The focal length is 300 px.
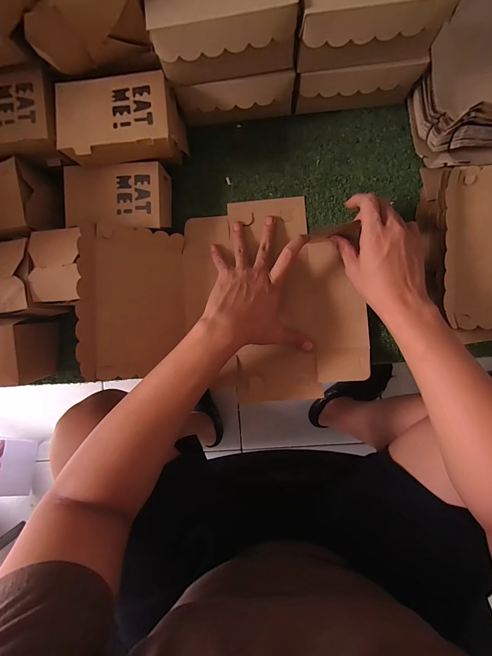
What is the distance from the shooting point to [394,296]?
0.362 m

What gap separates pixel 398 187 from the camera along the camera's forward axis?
45.9cm

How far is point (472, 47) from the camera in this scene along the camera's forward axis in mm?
423

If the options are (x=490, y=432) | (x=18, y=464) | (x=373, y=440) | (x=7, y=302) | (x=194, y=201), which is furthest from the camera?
(x=18, y=464)

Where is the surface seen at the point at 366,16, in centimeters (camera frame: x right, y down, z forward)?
(12.9, -33.5, 32.6)

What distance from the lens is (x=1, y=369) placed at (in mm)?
393

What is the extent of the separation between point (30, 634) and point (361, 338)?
1.415 feet

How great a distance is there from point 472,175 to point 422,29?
182 mm

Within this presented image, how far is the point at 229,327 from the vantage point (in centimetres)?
35.8

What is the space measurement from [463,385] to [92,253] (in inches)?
18.47

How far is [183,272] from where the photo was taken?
46.5 cm

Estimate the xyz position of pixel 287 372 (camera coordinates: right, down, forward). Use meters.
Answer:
(0.059, 0.064, 0.438)

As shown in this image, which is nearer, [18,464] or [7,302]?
[7,302]

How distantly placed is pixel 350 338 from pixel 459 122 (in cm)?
31.8

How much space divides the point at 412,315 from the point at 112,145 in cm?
42.4

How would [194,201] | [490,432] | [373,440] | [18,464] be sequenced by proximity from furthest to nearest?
[18,464], [373,440], [194,201], [490,432]

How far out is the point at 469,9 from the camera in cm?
41.4

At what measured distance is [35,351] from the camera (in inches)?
17.78

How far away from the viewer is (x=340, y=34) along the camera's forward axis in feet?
1.119

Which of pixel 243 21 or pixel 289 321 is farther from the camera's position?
pixel 289 321

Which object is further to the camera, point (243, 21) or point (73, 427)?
point (73, 427)

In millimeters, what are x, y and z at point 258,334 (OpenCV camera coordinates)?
(17, 8, 391)

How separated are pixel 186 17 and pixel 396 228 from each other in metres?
0.328
